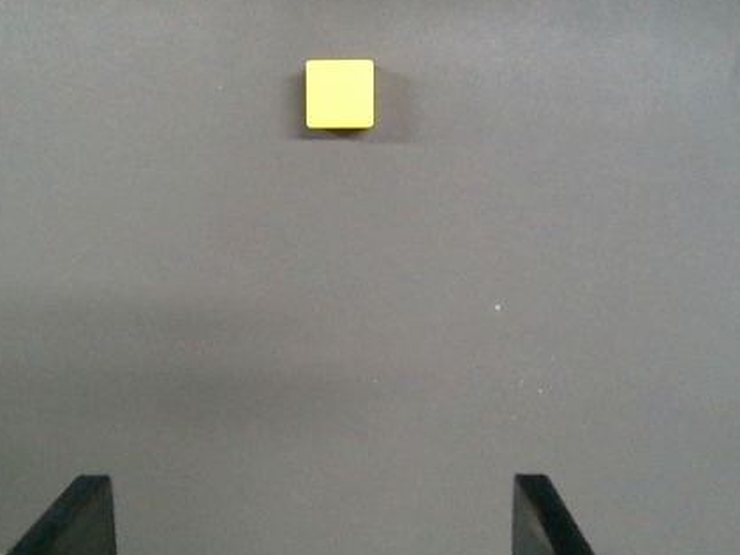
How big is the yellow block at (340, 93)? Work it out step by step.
Real size ≈ 5.0 cm
Edge pixels: (340, 60), (340, 129)
Apparent size = 129 - 60 = 69 px
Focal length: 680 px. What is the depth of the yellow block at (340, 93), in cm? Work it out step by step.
Distance from the camera = focal length · real size / apparent size = 680 · 5.0 / 69 = 49.3 cm
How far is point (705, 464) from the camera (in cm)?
61.0
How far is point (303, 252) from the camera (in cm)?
58.6
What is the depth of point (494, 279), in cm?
58.4
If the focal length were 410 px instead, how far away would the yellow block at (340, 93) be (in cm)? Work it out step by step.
Distance from the camera = focal length · real size / apparent size = 410 · 5.0 / 69 = 29.7 cm
